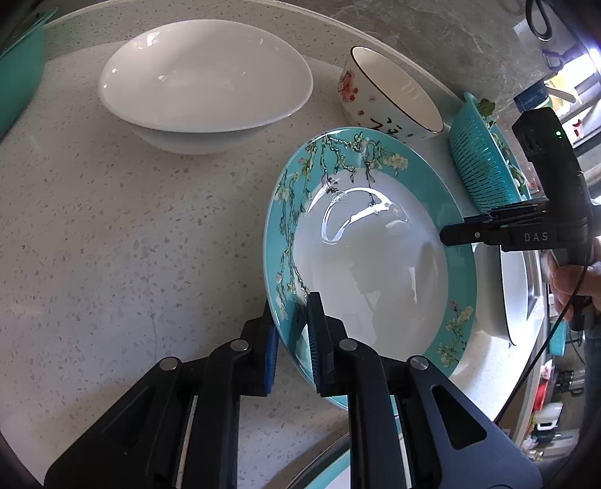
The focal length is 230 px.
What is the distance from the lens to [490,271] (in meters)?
0.281

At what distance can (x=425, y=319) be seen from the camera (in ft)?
0.554

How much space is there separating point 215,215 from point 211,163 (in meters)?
0.038

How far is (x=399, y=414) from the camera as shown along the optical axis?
0.188ft

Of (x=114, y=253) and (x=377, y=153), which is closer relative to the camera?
(x=114, y=253)

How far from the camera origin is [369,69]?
7.47 inches

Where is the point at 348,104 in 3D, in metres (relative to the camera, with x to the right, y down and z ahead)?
(0.050, -0.128, 0.182)

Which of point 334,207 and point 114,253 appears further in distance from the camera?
point 334,207

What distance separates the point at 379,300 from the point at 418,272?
0.172 feet

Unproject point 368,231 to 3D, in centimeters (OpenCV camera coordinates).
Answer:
(5.6, -0.9, 16.9)

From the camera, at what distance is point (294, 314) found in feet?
0.362

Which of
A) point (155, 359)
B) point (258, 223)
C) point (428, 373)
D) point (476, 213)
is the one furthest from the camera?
point (476, 213)

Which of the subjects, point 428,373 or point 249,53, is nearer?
point 428,373

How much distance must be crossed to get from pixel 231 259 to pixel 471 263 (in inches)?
8.44

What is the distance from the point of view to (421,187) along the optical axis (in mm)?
191

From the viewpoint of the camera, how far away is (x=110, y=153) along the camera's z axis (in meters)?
0.115

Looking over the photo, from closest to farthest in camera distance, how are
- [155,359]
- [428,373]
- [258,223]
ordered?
[428,373] < [155,359] < [258,223]

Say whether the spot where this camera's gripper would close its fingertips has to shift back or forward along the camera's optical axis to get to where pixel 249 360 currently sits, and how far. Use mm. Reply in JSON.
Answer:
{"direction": "back", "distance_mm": 58}

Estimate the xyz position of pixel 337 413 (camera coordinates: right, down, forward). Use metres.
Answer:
(0.030, 0.120, 0.130)

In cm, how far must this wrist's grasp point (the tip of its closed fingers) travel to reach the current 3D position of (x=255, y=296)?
2.4

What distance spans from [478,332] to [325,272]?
262 millimetres

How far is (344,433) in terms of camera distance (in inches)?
5.09

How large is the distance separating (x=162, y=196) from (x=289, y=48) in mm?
137

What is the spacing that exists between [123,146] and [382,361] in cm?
19.4

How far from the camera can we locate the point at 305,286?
0.137 metres

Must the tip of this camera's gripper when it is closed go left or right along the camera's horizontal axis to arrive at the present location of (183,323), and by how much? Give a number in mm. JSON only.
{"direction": "left", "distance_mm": 61}

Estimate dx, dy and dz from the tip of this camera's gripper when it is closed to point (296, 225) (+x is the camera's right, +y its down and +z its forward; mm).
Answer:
(2, -46, 12)
